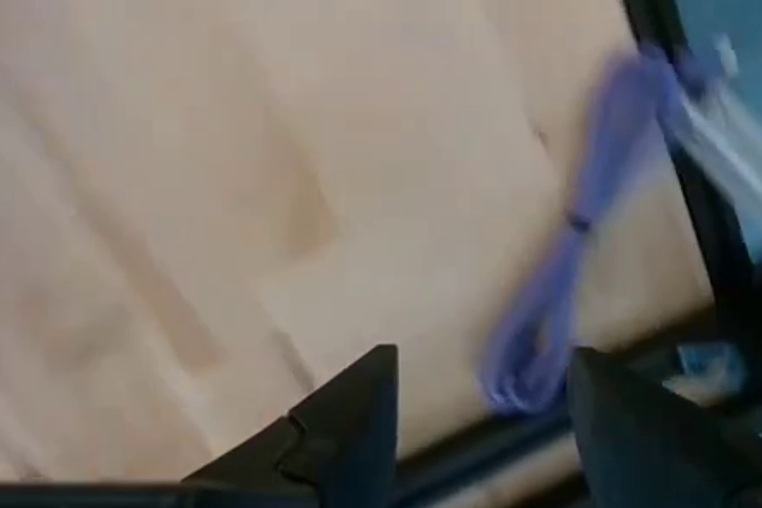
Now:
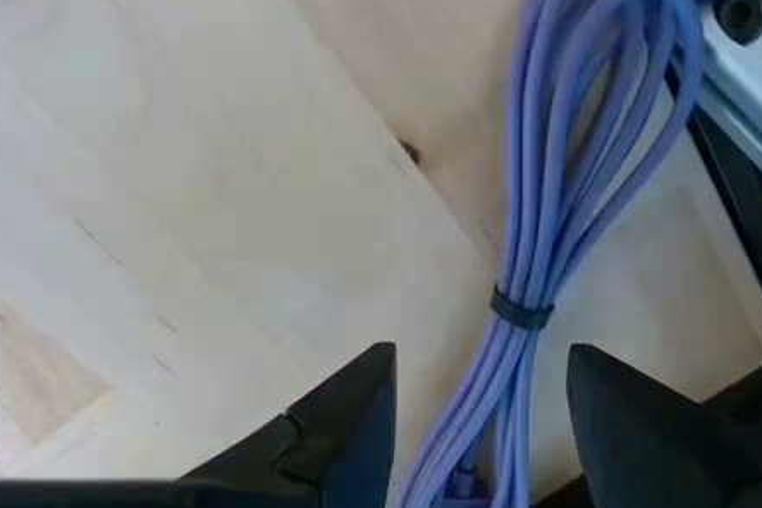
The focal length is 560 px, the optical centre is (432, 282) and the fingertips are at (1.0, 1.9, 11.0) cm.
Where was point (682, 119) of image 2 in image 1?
[669, 145]
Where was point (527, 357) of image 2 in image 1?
[579, 256]
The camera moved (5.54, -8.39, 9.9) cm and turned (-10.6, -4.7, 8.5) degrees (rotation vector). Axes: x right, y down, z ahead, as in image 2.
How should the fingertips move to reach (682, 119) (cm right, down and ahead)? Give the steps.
In image 1: (669, 145)
Lens distortion: small
With the camera's turn undone = (669, 145) rotated by (10.6, 4.7, -8.5) degrees = (711, -22)
Shift in y = -22 - 119 = -141 px
Pixels from centre = -22 - 282 = -304 px
Depth = (focal length * move down - pixels from centre * move ahead) / shift = (560 * (-8.39) - (-304) * 9.9) / (-141) = (-4698.4 - (-3009.6)) / (-141) = -1688.8 / (-141) = 12.0 cm
Right of the camera = (x - centre x) * depth / focal length = (682 - 432) * 12.0 / 560 = 5.4 cm
Down from the camera = (y - centre y) * depth / focal length = (119 - 282) * 12.0 / 560 = -3.5 cm
From the fingertips = (right, down, depth) - fingertips = (5.4, -3.5, 12.0) - (1.0, 1.9, 11.0) = (4.4, -5.4, 1.0) cm
Between the fingers? no
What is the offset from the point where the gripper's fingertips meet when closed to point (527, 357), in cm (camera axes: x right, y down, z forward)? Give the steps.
In image 1: (579, 256)
Lens distortion: small
With the camera's turn undone = (579, 256) rotated by (10.6, 4.7, -8.5) degrees = (621, 122)
Shift in y = 122 - 357 = -235 px
Pixels from centre = 122 - 282 = -160 px
Depth = (focal length * move down - pixels from centre * move ahead) / shift = (560 * (-8.39) - (-160) * 9.9) / (-235) = (-4698.4 - (-1584)) / (-235) = -3114.4 / (-235) = 13.3 cm
Right of the camera = (x - centre x) * depth / focal length = (527 - 432) * 13.3 / 560 = 2.3 cm
Down from the camera = (y - centre y) * depth / focal length = (357 - 282) * 13.3 / 560 = 1.8 cm
From the fingertips = (right, down, depth) - fingertips = (2.3, 1.8, 13.3) - (1.0, 1.9, 11.0) = (1.3, -0.1, 2.3) cm
Between the fingers? no
